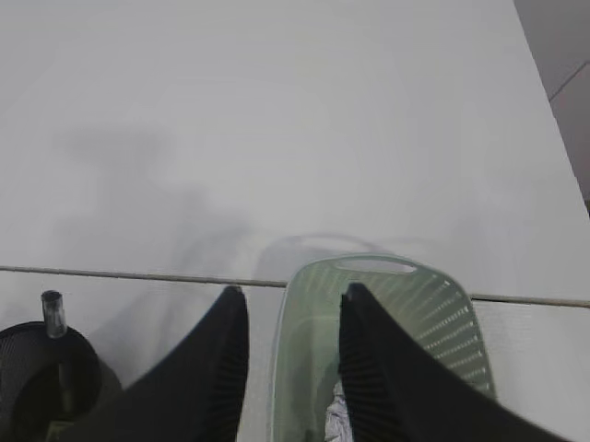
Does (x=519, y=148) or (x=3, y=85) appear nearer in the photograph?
(x=3, y=85)

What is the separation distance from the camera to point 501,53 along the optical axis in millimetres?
648

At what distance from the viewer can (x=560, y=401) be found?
16.29 inches

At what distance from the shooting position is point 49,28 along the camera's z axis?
0.548 m

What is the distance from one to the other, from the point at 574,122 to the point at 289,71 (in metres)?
0.760

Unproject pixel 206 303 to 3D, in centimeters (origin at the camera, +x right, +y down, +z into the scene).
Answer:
(-8.1, 9.0, 41.1)

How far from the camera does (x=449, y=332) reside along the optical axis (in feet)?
1.186

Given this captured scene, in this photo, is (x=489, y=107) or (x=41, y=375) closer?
(x=41, y=375)

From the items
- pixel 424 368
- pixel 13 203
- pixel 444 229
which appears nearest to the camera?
pixel 424 368

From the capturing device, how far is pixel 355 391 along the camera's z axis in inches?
3.94

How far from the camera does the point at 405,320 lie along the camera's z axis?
401 mm

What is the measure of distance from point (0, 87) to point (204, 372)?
54.1 cm

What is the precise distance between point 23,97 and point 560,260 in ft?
1.988

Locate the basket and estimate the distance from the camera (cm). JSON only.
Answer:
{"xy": [426, 311], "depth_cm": 37.9}

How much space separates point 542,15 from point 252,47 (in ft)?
1.858

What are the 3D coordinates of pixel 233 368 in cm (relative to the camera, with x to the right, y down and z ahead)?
(-1.3, 3.4, 9.3)

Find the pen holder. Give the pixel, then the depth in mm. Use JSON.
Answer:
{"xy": [41, 369], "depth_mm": 347}

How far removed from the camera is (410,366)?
3.12 inches

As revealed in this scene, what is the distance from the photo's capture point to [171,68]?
0.544m
